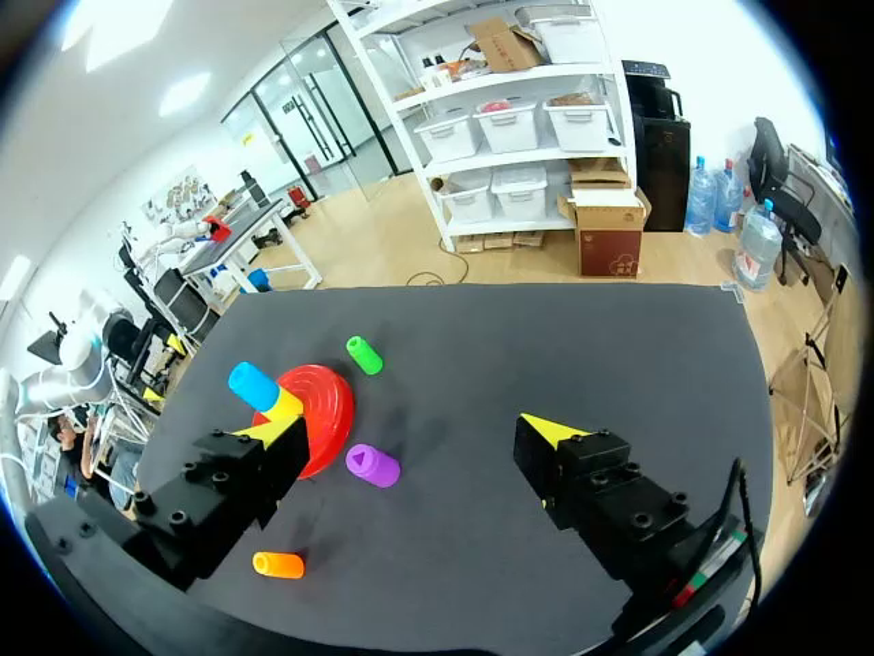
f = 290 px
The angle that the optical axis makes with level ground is 46 degrees.
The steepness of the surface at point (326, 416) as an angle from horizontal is 0 degrees.
